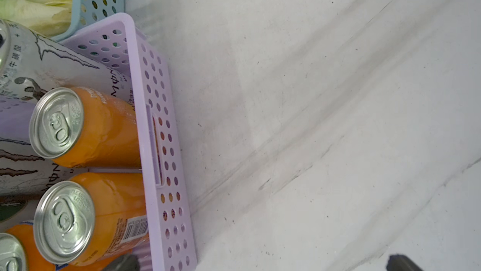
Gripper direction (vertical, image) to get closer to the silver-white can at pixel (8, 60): up.
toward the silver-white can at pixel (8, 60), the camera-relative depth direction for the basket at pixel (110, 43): closer
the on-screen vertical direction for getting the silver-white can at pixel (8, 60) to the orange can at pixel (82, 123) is down
